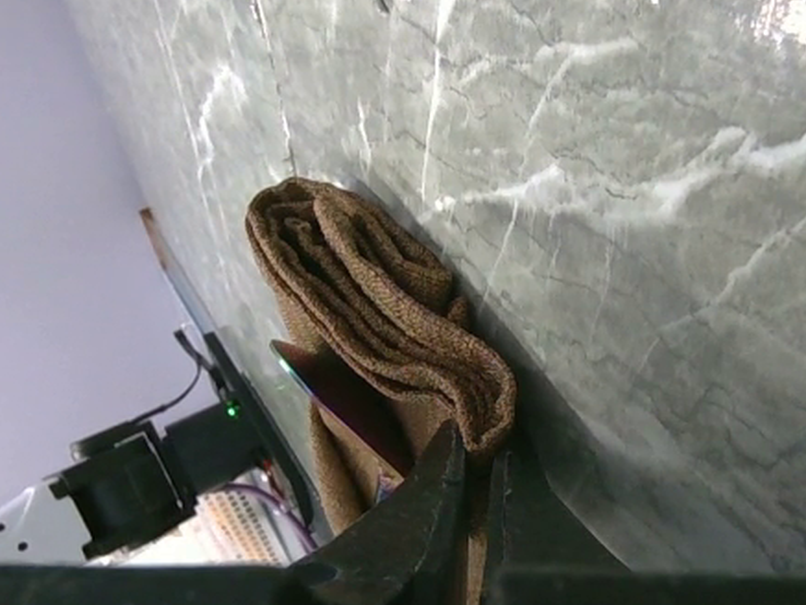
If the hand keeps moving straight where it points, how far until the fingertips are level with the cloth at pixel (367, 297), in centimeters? about 2.4cm
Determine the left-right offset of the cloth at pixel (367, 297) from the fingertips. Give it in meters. left: 0.025m
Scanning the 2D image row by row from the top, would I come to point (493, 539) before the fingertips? no
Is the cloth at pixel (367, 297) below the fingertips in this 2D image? no
